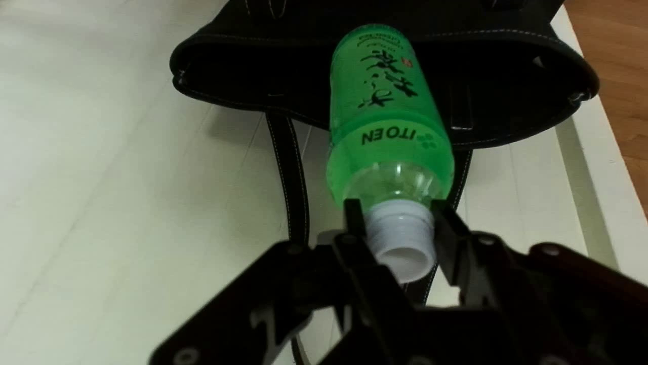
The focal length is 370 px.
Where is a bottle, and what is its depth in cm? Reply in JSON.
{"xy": [390, 166], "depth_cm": 16.5}
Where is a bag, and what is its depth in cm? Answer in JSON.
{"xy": [512, 81], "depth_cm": 47.7}
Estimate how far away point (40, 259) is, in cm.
45.6
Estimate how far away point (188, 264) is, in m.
0.472
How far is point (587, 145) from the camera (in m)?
0.639
